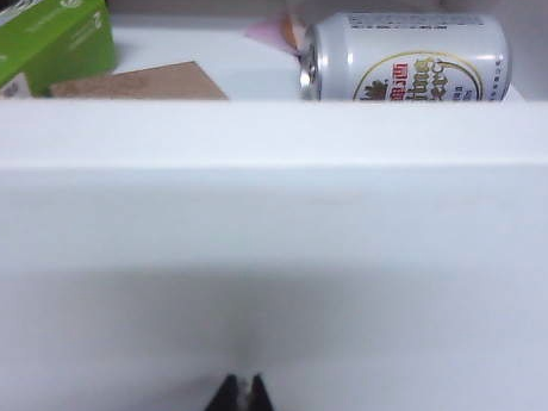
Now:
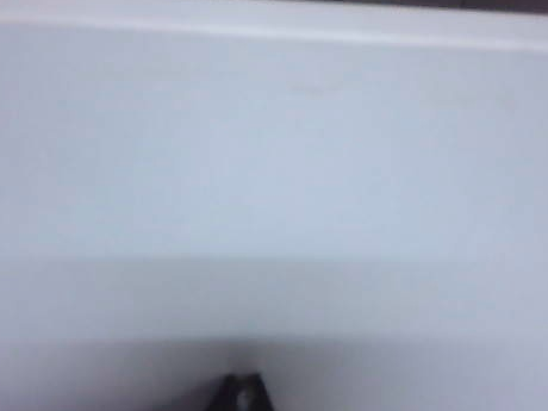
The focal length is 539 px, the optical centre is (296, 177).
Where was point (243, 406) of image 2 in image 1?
on the gripper
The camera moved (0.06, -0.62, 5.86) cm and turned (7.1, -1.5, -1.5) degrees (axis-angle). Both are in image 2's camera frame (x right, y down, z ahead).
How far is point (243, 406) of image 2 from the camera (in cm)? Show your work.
In image 1: it moves with the camera, so can't triangulate
Depth ≈ 8.6 cm
